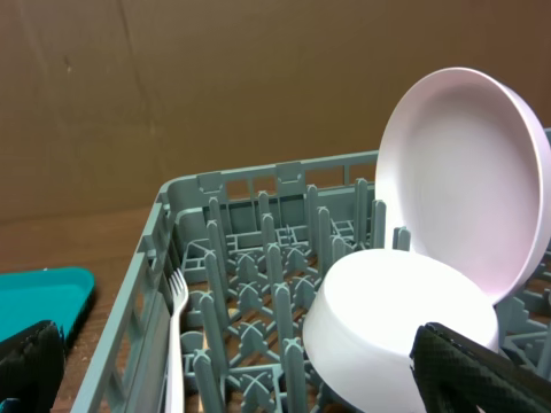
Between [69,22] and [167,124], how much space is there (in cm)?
19.4

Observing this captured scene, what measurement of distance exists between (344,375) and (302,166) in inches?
10.72

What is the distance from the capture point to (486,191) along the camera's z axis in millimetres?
278

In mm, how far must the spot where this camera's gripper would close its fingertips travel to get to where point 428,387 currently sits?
47

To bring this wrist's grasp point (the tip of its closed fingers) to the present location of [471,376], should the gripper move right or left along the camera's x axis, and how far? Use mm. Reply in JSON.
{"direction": "right", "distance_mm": 48}

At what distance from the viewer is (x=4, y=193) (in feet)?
1.95

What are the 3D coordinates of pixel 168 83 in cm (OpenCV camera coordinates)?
(-16.2, -18.6, 54.5)

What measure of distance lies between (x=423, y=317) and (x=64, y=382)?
29.4 cm

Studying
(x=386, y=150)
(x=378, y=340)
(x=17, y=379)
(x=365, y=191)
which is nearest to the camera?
(x=17, y=379)

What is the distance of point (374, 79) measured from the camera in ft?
1.90

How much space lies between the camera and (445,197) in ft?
1.04

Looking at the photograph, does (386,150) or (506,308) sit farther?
(386,150)

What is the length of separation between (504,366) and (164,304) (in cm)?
28.6

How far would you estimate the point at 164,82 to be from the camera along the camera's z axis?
54.4 cm

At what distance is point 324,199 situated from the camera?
18.08 inches

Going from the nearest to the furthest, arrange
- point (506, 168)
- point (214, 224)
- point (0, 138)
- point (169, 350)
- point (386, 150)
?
1. point (506, 168)
2. point (169, 350)
3. point (214, 224)
4. point (386, 150)
5. point (0, 138)

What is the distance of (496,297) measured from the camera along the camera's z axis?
0.806ft

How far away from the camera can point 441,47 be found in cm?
57.1

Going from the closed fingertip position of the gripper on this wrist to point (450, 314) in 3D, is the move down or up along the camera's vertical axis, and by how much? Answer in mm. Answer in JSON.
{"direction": "down", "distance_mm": 25}

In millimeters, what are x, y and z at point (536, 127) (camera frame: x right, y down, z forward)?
(146, -44, 224)

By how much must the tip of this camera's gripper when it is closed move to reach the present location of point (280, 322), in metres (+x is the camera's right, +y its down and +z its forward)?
(0.013, 0.049, 0.174)

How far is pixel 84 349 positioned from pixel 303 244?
0.25m

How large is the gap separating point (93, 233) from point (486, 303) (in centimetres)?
51.9

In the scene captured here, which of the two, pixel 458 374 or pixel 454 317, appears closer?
pixel 458 374

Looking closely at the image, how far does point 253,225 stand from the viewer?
47.0 cm

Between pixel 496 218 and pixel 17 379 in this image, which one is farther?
pixel 496 218

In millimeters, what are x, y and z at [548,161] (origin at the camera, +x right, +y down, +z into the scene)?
(149, -25, 220)
